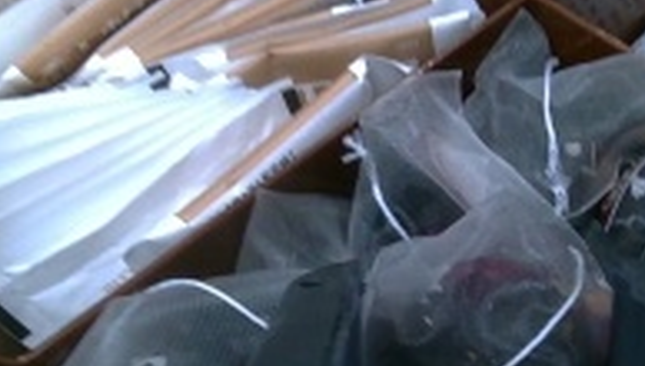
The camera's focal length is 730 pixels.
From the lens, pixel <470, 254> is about 10.9 cm away.
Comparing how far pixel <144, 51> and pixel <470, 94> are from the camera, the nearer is pixel <470, 94>.
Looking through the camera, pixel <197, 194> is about 13.7 cm away.
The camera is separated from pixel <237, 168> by 13.7 cm.
